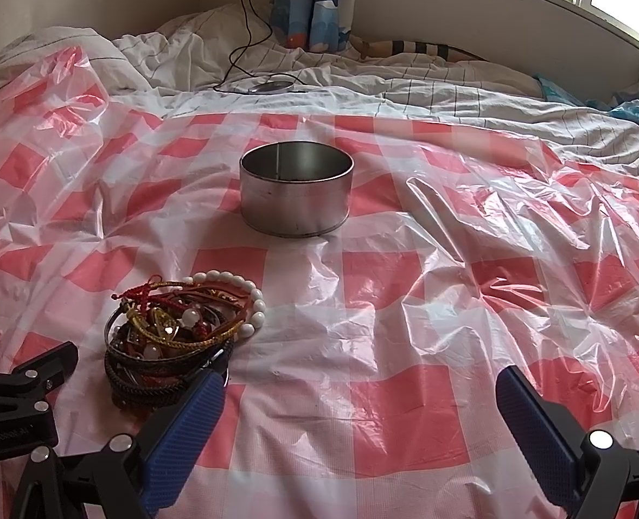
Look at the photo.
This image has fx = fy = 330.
(1) Answer this for the image: the surface at column 100, row 380 closer to the camera than the surface at column 177, row 272? Answer in JSON.
Solution: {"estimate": true}
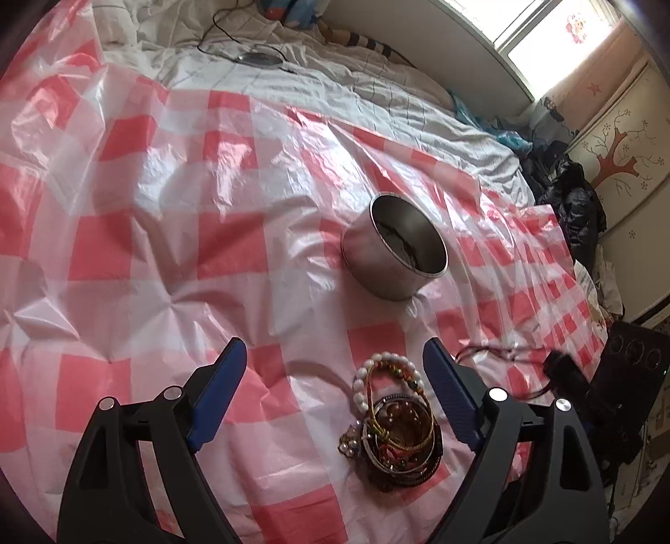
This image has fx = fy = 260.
(2) Answer this for the image: the surface at column 355, row 298 closer to the camera than the surface at column 208, row 392? Answer in JSON.
Solution: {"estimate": false}
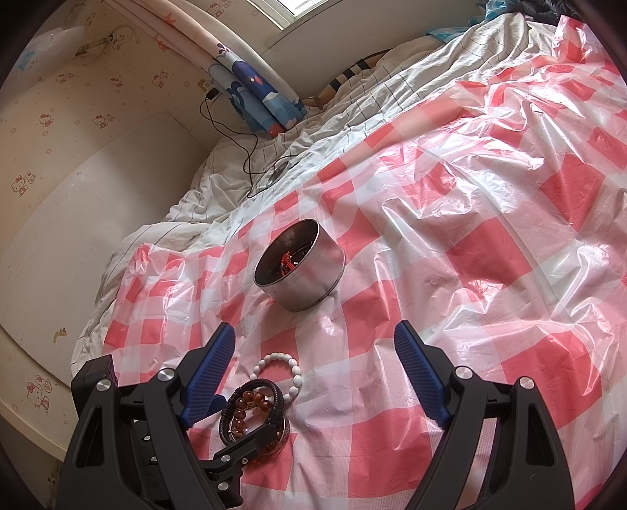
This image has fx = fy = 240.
(3) Answer this for the image: the surface at column 376, row 148 closer to the camera than the surface at column 193, row 196? Answer in JSON.
Solution: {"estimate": true}
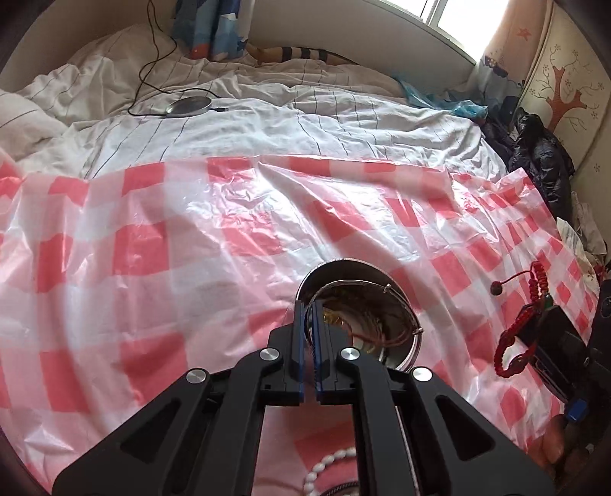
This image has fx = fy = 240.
(4) Answer this for the image: the surface at column 154, row 108 closer to the camera than the surface at column 439, row 70? Answer in JSON.
Solution: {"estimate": true}
